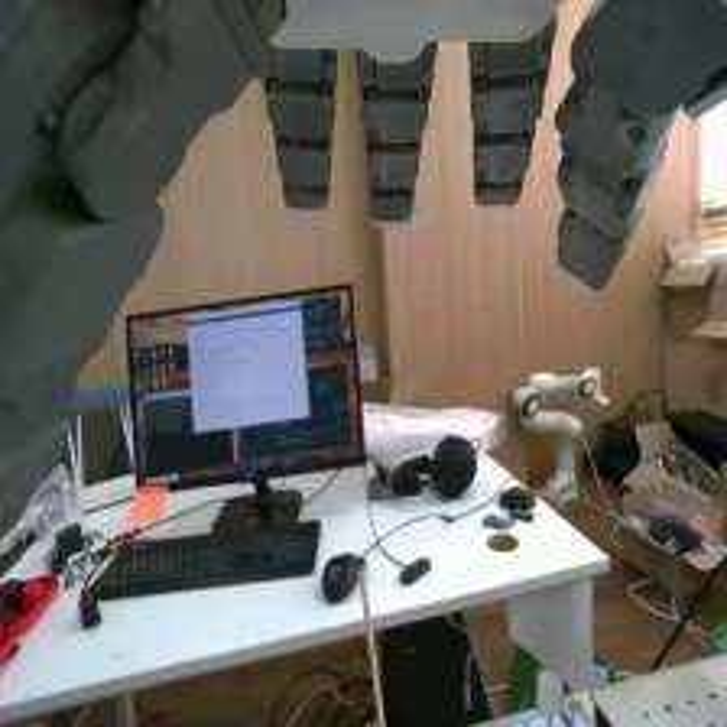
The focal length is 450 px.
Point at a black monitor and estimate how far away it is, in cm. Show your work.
Location: (254, 391)
Edges: (135, 416), (359, 399)
Size in the image = √((359 - 135)² + (416 - 399)²) = 225 px
Physical size ≈ 52.6 cm
Depth = focal length · physical size / size in the image = 450 · 52.6 / 225 = 105.2 cm
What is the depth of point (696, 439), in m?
2.159
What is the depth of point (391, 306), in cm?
259.2
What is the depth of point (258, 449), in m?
1.037
